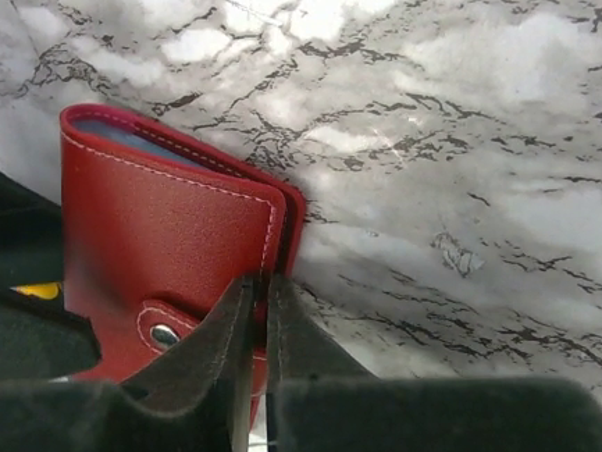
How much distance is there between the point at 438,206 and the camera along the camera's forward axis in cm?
12.3

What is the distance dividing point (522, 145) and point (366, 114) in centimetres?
3.4

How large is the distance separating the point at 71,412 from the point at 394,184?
0.337 ft

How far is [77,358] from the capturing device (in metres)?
0.147

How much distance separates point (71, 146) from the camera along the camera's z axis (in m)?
0.143

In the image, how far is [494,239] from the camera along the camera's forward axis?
0.389 feet

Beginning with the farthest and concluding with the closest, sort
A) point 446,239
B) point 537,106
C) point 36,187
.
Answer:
point 36,187 → point 446,239 → point 537,106

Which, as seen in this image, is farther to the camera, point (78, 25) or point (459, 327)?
point (78, 25)

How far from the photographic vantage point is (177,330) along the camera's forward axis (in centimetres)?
15.3

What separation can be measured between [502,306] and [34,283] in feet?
0.501

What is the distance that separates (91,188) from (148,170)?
0.021 meters

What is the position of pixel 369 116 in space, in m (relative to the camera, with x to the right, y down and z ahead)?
(0.015, -0.025, 0.123)

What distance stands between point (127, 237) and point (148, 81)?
4.6 centimetres

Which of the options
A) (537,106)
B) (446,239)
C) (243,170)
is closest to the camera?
(537,106)

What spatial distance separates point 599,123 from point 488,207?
0.027 meters

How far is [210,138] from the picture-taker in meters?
0.152

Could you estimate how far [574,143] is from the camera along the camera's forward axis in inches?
4.03

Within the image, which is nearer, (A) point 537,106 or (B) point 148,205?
(A) point 537,106

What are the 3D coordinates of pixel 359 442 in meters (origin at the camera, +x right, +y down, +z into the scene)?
(0.003, 0.012, 0.031)

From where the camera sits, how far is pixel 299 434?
3.2cm

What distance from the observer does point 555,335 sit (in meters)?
0.120

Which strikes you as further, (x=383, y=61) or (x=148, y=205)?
(x=148, y=205)

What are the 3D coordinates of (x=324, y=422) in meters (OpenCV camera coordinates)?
(0.001, 0.011, 0.032)
